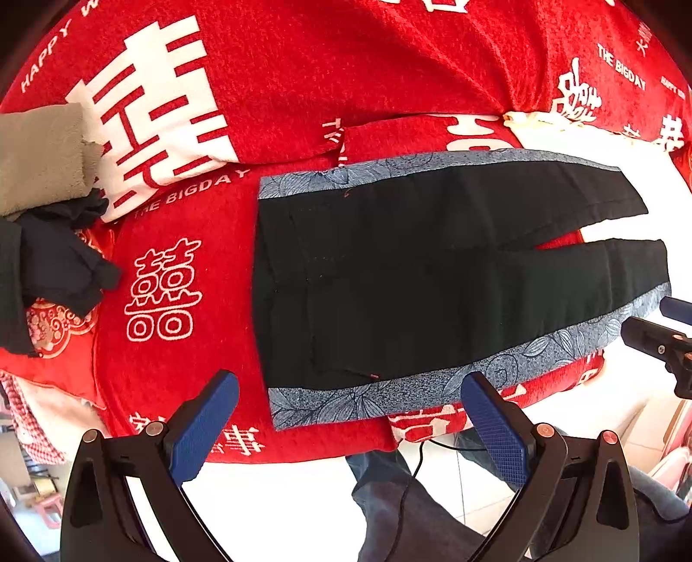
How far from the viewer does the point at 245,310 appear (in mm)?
332

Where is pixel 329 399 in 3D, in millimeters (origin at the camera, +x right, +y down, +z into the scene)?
(-21, 122, 290)

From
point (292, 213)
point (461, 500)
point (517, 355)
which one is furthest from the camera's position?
point (461, 500)

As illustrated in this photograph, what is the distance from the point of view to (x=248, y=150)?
1.217 ft

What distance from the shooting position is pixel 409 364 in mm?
288

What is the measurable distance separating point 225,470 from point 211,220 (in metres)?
0.841

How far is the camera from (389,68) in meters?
0.299

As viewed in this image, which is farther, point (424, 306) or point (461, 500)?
point (461, 500)

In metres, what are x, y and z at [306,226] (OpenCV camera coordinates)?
(-0.056, -0.089, 0.346)

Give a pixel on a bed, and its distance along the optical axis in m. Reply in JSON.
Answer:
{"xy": [389, 78], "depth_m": 0.316}

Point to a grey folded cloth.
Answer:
[39,156]

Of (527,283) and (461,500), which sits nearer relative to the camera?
(527,283)

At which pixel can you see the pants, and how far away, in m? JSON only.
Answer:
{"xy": [433, 277], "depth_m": 0.302}

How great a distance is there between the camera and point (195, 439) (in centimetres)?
7.1

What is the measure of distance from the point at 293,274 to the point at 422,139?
1.037 ft

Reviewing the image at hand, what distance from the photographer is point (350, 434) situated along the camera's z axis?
0.313 meters

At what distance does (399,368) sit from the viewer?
0.289 meters

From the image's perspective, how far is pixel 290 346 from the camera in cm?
30.4

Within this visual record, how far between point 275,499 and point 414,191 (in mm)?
991

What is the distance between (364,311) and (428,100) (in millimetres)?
375
